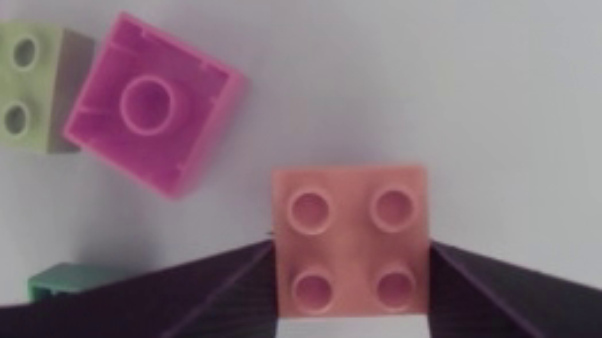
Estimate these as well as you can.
Measured from the camera, the pink brick at (155, 104) is 116 mm away.
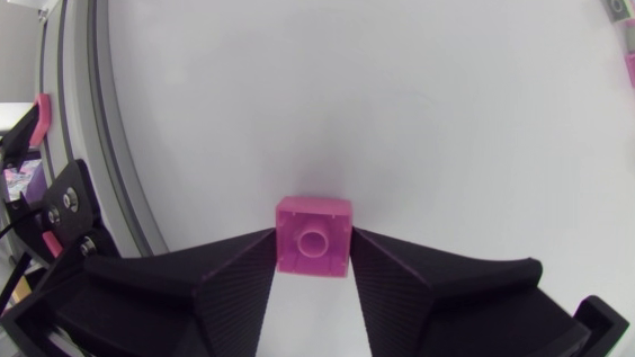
Measured from the camera, the pink brick at (313, 235) is 101 mm away.
